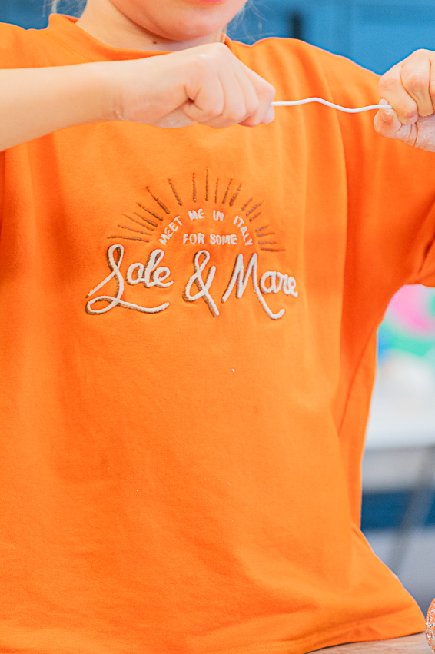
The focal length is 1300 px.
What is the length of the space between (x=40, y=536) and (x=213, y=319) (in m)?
0.20

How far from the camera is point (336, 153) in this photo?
108 cm

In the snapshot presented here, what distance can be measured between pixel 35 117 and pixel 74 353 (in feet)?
0.71

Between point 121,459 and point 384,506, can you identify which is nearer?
point 121,459

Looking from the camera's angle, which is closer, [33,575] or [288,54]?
[33,575]

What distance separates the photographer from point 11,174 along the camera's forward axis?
3.19 feet

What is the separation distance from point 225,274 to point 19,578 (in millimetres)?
266

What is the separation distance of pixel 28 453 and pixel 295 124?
35 cm

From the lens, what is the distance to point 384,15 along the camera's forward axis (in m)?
2.68

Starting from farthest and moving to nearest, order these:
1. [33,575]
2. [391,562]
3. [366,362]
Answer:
[391,562]
[366,362]
[33,575]

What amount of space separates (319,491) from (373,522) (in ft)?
5.42

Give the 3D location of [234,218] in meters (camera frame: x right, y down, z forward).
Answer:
(0.01, -0.08, 1.00)

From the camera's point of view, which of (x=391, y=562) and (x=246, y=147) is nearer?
(x=246, y=147)

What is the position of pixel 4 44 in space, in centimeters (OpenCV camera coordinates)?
(-17, -22, 100)

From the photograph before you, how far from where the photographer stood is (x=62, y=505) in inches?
37.4

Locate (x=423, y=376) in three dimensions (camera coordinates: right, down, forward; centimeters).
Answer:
(40, 10, 256)

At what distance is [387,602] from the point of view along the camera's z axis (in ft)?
3.23

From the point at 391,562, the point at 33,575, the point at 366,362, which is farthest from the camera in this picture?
the point at 391,562

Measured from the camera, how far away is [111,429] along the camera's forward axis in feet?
3.14

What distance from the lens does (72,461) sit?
3.14ft

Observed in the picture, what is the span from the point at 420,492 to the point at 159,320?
160cm

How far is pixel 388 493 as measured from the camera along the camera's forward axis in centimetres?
264

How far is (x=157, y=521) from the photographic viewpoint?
0.95 meters
